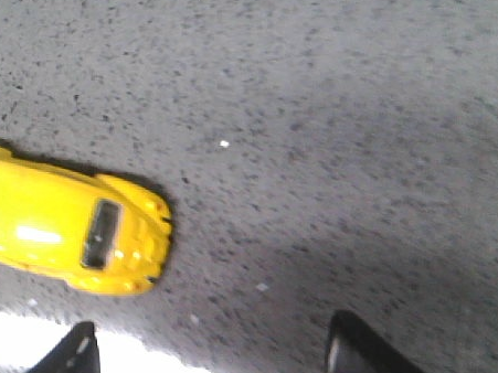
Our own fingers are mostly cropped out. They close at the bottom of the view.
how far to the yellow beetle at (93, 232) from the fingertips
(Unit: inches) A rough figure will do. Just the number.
4
